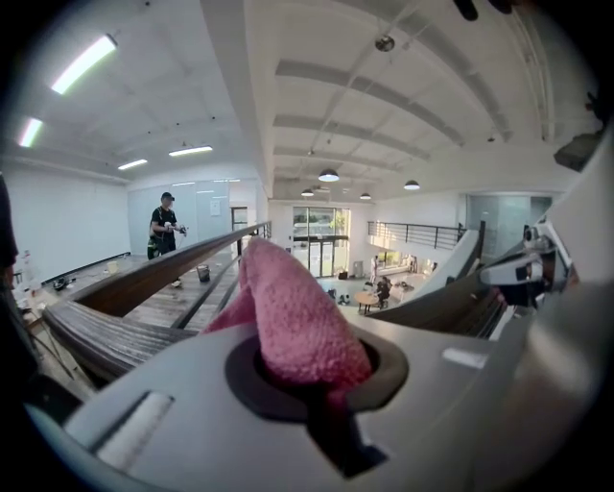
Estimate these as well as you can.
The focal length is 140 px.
- Give the depth of the point at column 343, row 229 relative to the camera.
- roughly 8.42 meters
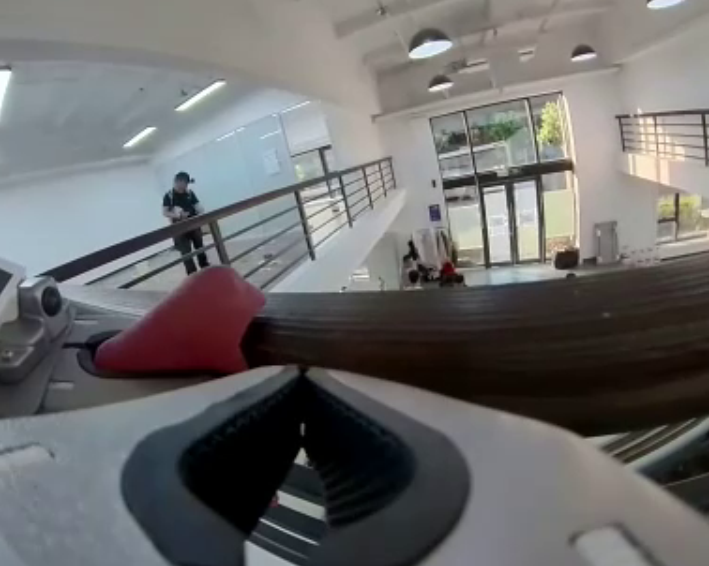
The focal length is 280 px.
- Give the depth of the point at column 134, row 139 relative to the camera.
- roughly 4.41 meters
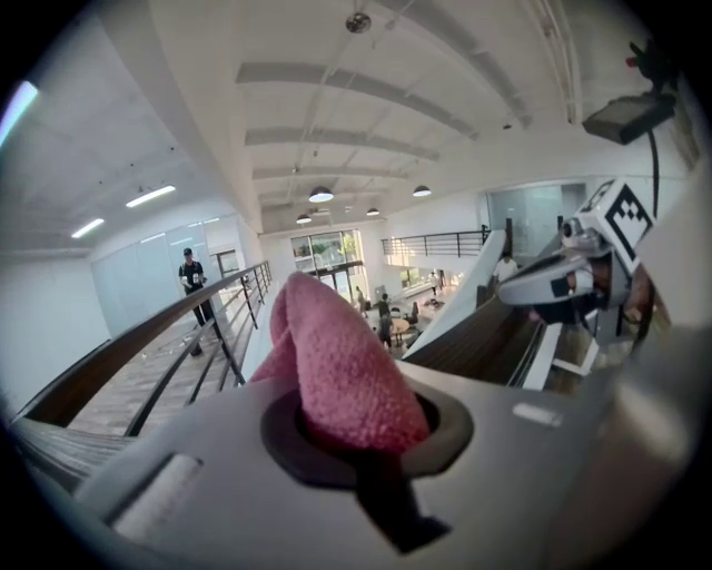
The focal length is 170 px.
- Give the depth of the point at column 419, row 302 relative to the camera.
- roughly 8.22 meters
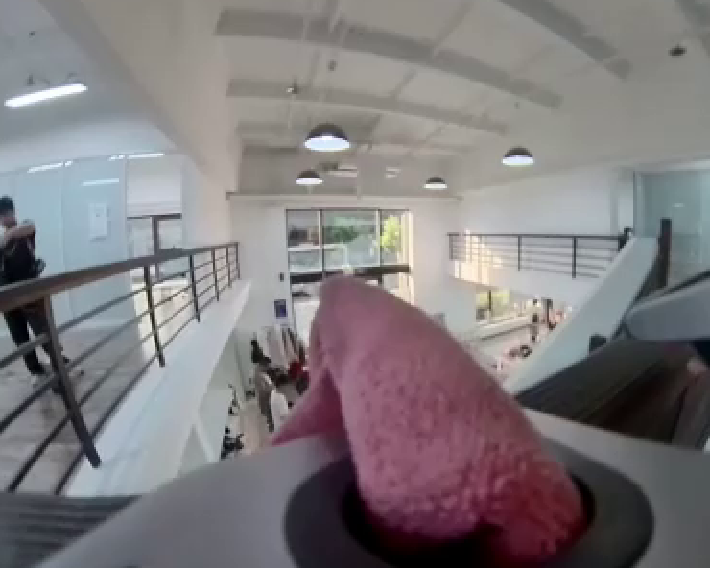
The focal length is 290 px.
- Give the depth of the point at column 657, row 77 relative to the camera.
- roughly 2.01 meters
